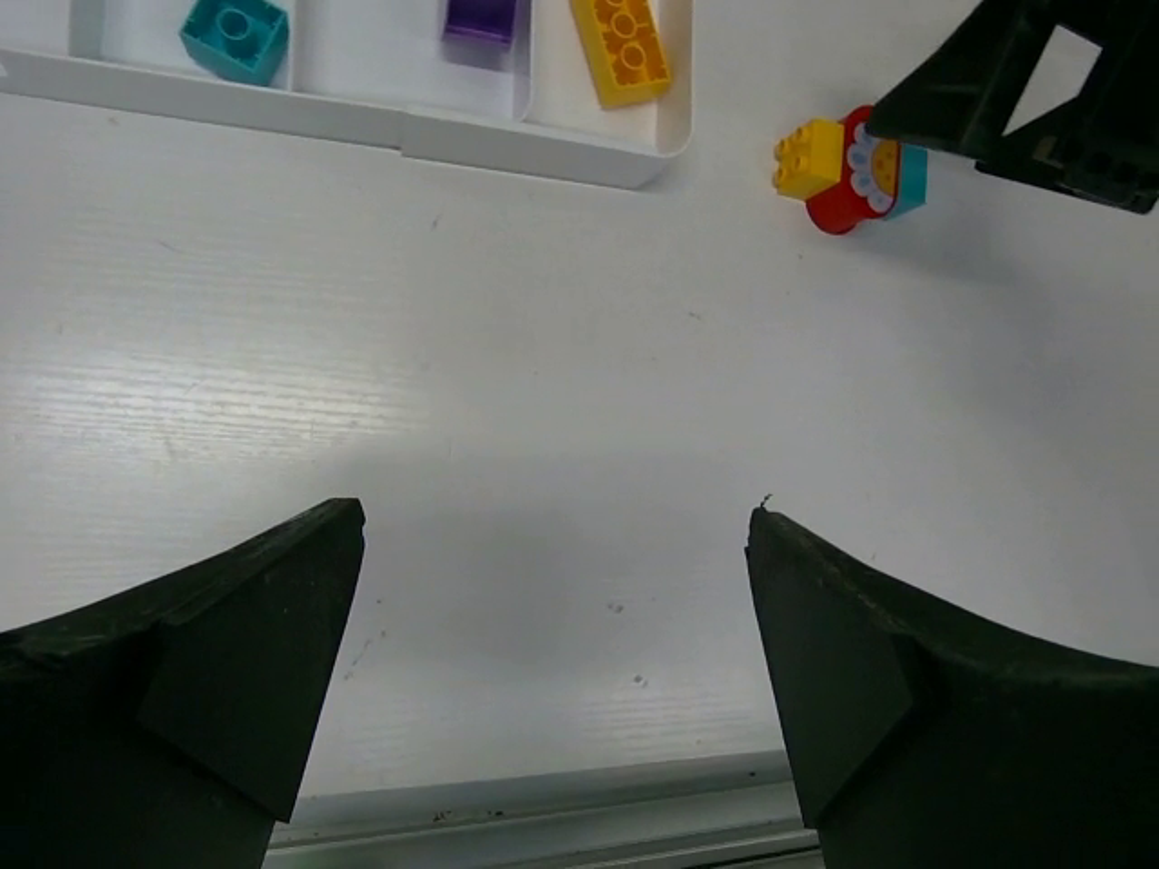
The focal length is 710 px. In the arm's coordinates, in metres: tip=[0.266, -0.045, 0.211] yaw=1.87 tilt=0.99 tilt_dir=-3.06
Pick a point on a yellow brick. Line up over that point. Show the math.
Yellow brick: at (810, 158)
Spot straight below the gripper: (436, 502)
Offset right in the image ≈ 0.186 m
Offset up in the image ≈ 0.182 m
Image right, in the arm's axes = (cos(yaw), sin(yaw)) = (cos(1.87), sin(1.87)) = (-0.295, 0.956)
Image up, in the arm's axes = (-sin(yaw), cos(yaw)) = (-0.956, -0.295)
Move = offset right × image right + offset up × image up = 0.186 × (-0.295, 0.956) + 0.182 × (-0.956, -0.295) = (-0.229, 0.124) m
New position = tip + move = (0.266, -0.045) + (-0.229, 0.124) = (0.037, 0.079) m
Distance to move = √((-0.229)² + 0.124²) = 0.260 m
Lined up to begin with (within 0.02 m)? 0.260 ≥ 0.02, so no
